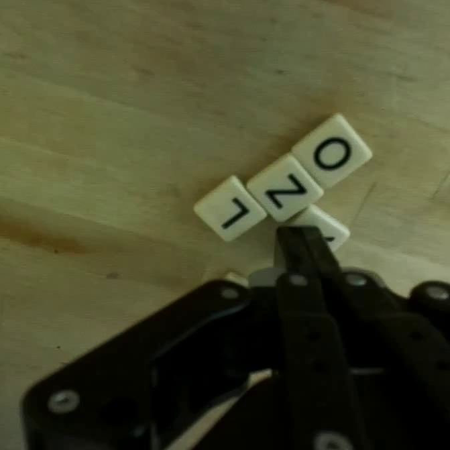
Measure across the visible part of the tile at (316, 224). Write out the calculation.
Actual size ≈ 1.9 cm
Opposite edges: (299, 213), (344, 242)
Size in the image = √((344 - 299)² + (242 - 213)²) = 54 px
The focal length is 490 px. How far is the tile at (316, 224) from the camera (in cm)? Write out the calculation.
Distance from the camera = focal length × actual size / size in the image = 490 × 1.9 / 54 = 17.2 cm
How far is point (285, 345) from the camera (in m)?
0.09
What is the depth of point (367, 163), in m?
0.16
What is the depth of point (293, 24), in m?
0.14
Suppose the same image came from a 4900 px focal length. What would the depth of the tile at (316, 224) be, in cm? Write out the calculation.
Distance from the camera = focal length × actual size / size in the image = 4900 × 1.9 / 54 = 172.4 cm
